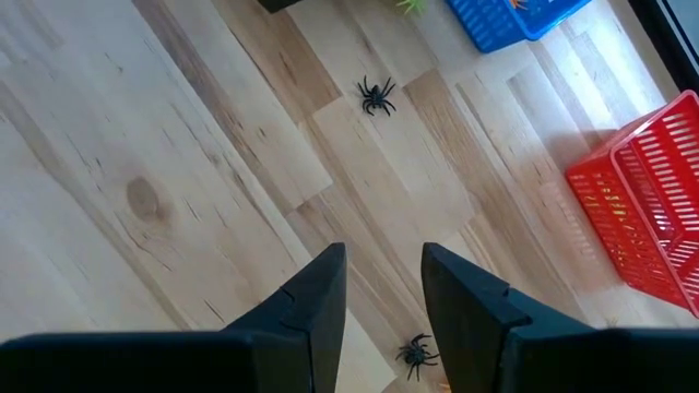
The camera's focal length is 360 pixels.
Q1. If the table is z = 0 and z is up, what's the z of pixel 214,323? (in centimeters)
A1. 0.0

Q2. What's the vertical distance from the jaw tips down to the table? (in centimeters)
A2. 14.9

